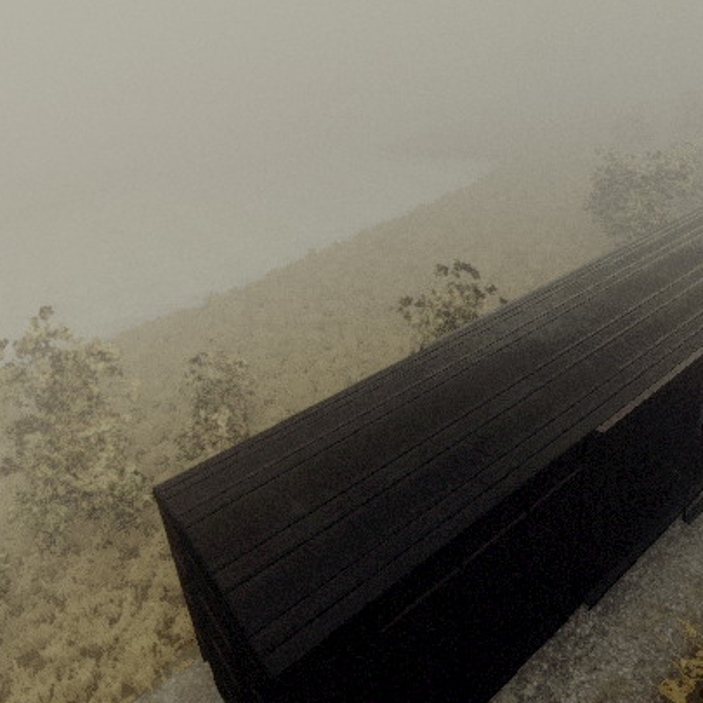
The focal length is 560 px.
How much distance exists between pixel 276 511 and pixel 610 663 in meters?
7.31

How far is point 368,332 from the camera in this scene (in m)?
22.9

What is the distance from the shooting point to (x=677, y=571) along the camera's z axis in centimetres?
1232

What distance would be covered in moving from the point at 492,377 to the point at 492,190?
33.7 metres

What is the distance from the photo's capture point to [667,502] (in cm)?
1152

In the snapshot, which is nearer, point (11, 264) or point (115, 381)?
point (115, 381)

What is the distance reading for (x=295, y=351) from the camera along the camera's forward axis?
22.5 meters

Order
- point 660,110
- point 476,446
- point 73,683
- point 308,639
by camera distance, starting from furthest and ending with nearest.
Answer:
point 660,110
point 73,683
point 476,446
point 308,639

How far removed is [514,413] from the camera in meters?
8.75

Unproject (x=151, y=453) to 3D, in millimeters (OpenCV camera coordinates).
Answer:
(-6108, 3008, 17217)

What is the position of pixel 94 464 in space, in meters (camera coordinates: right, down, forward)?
(-6.40, 2.71, 13.99)

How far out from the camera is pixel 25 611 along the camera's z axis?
43.8ft

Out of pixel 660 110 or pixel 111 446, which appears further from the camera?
pixel 660 110

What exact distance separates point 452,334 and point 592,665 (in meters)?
6.20

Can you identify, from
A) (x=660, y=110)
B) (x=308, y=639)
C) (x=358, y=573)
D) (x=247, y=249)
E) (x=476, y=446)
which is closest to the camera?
(x=308, y=639)

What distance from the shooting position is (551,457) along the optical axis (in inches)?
319

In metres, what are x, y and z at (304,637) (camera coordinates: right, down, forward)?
(-0.50, 2.87, 6.17)

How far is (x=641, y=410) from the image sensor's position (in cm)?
946
